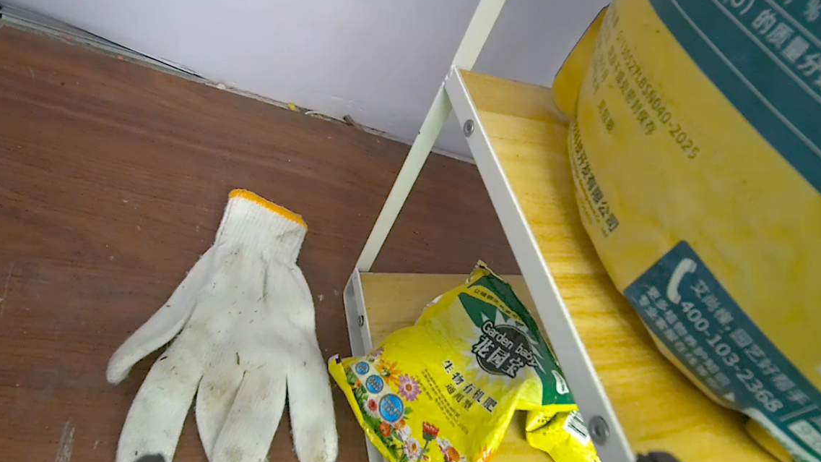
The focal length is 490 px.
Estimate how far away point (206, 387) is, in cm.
29.5
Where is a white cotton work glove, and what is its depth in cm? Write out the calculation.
Position in the image: (236, 347)
Opposite edges: (107, 366), (316, 335)
Size in pixels = sqrt((316 - 107)**2 + (366 - 335)**2) = 211 px
True size ~ 12.6 cm
Distance = focal length * true size / size in pixels = 490 * 12.6 / 211 = 29.3 cm
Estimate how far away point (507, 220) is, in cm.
19.2
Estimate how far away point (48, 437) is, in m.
0.26
